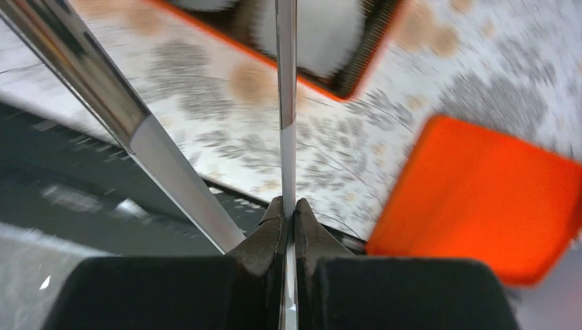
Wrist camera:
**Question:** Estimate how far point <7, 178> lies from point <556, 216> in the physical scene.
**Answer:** 0.685 metres

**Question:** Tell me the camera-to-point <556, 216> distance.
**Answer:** 0.440 metres

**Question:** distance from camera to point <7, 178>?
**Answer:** 0.277 metres

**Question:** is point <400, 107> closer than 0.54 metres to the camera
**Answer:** yes

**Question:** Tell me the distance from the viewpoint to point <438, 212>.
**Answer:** 0.392 metres

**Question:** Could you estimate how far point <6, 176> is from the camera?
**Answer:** 0.276 metres

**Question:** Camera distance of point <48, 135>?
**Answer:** 0.271 metres

